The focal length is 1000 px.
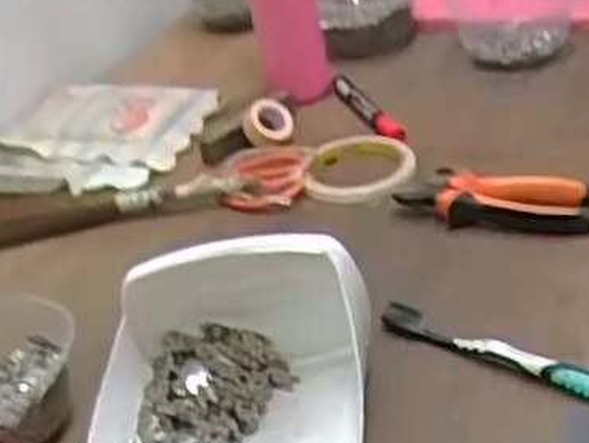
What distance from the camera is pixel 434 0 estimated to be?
1.016m

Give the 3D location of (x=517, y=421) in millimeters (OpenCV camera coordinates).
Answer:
(126, 112, 553)

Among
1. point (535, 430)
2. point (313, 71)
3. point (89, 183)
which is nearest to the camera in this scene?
point (535, 430)

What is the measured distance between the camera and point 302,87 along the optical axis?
1.019 m

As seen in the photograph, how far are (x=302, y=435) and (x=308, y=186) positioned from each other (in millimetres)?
296

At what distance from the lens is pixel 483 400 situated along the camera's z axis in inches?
22.54

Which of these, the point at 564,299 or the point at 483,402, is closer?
the point at 483,402

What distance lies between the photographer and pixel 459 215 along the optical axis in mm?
726

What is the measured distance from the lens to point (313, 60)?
3.277 ft

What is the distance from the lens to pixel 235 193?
2.667 ft

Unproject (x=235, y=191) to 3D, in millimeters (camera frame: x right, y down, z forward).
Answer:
(-47, -23, 814)

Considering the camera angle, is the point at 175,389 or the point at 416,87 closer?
the point at 175,389

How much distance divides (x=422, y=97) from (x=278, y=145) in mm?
146

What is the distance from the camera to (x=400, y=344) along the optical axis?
632 mm

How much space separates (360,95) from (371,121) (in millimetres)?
57

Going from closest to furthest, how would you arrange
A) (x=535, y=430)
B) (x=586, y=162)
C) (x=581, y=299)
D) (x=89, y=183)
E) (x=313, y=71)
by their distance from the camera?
(x=535, y=430) → (x=581, y=299) → (x=586, y=162) → (x=89, y=183) → (x=313, y=71)

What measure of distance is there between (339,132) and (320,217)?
0.126 meters

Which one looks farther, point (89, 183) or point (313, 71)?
point (313, 71)

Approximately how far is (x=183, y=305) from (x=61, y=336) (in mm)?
76

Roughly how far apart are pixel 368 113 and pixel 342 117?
0.025 m

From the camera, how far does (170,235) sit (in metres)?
0.807

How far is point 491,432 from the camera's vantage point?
1.807 feet

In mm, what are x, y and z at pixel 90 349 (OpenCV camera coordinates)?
(-133, 84, 669)
